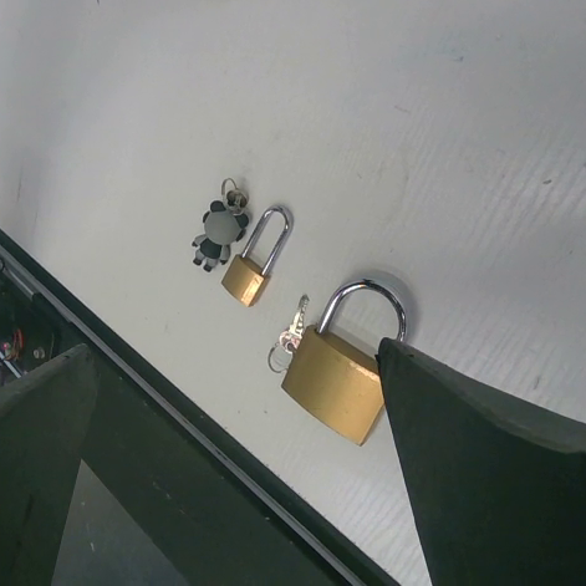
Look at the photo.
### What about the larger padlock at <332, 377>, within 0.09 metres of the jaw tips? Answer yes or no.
no

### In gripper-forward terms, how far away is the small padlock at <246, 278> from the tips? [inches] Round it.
6 inches

